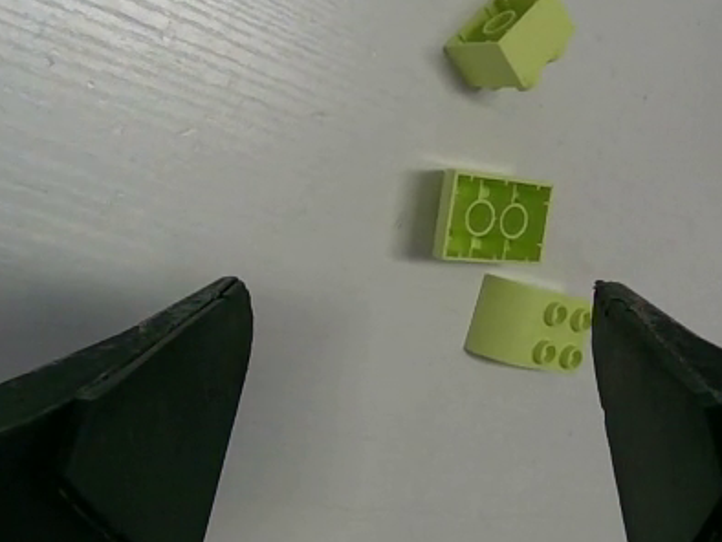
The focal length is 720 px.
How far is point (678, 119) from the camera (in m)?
0.35
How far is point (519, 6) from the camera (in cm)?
25.4
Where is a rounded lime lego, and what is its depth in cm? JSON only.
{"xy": [525, 326], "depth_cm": 28.4}
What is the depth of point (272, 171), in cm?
23.2
